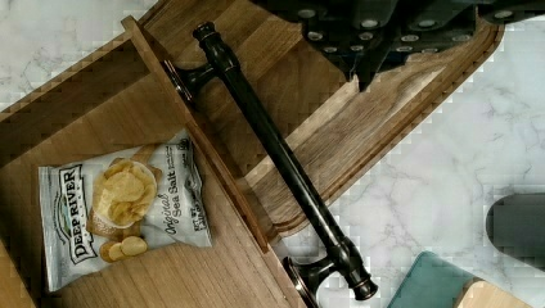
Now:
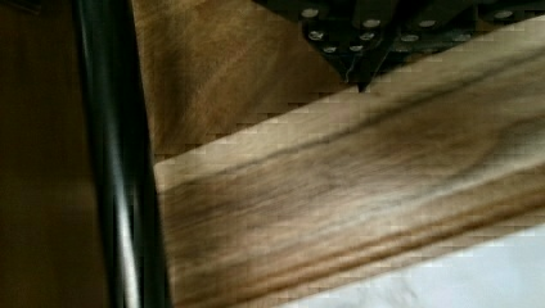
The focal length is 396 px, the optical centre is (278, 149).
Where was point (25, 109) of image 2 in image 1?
[221, 147]
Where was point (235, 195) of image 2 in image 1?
[306, 156]
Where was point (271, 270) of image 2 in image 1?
[334, 179]
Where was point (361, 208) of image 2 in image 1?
[359, 138]
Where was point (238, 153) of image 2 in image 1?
[299, 138]
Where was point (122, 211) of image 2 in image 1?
[289, 160]
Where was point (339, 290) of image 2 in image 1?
[363, 177]
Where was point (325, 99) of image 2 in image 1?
[326, 102]
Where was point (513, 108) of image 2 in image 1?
[397, 78]
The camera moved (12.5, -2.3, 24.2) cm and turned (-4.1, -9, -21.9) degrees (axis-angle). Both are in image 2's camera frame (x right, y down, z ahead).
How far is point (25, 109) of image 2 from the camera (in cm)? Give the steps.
Same point in image 1: (221, 147)
Lens distortion: small
Without the rotation = (221, 147) rotated by (4.1, 9, 21.9) degrees = (292, 110)
Disparity in x = 292 - 25 = 267 px
Pixels from centre = 292 - 278 = 14 px
Depth = (focal length * move right - pixels from centre * move ahead) / disparity = (396 * 12.5 - 14 * 24.2) / 267 = (4950 - 338.8) / 267 = 4611.2 / 267 = 17.3 cm
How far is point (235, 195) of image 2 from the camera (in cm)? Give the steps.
Same point in image 1: (306, 156)
Lens distortion: small
Without the rotation = (306, 156) rotated by (4.1, 9, 21.9) degrees = (369, 150)
Disparity in x = 369 - 235 = 134 px
Pixels from centre = 369 - 278 = 91 px
Depth = (focal length * move right - pixels from centre * move ahead) / disparity = (396 * 12.5 - 91 * 24.2) / 134 = (4950 - 2202.2) / 134 = 2747.8 / 134 = 20.5 cm
